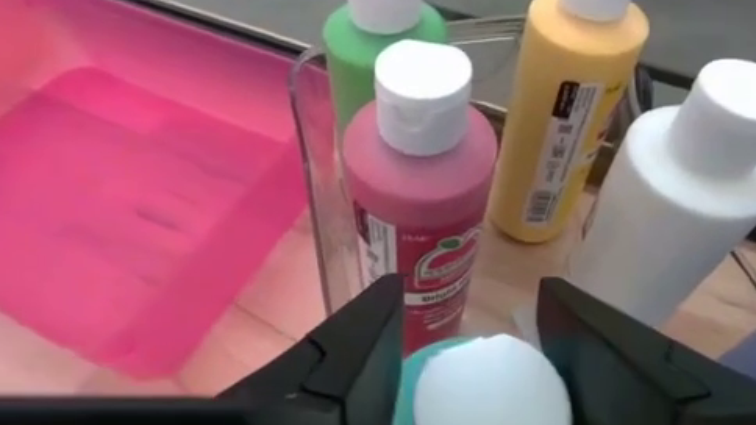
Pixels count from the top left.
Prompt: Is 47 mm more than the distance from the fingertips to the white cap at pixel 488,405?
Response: yes

